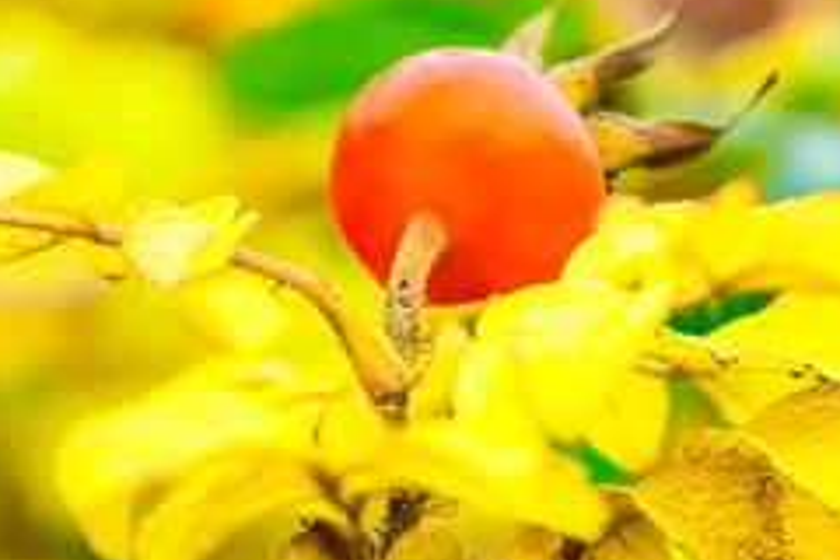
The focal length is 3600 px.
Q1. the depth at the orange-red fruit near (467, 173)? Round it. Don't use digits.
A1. thirty-one centimetres

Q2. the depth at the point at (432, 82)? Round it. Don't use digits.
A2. thirty-one centimetres

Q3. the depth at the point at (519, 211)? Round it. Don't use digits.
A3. thirty-one centimetres

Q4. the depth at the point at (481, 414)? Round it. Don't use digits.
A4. twenty-eight centimetres

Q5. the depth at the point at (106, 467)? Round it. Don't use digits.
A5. twenty-seven centimetres

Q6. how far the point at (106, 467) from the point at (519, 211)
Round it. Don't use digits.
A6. six centimetres

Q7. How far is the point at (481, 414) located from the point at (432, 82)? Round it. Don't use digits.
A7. four centimetres

